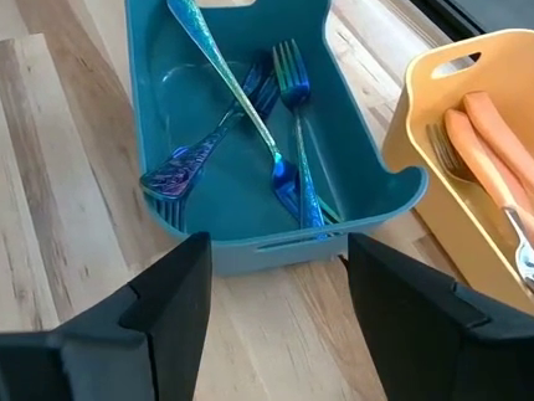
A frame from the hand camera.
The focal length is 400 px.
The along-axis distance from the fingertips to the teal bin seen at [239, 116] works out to 7 inches.
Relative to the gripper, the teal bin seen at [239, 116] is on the left.
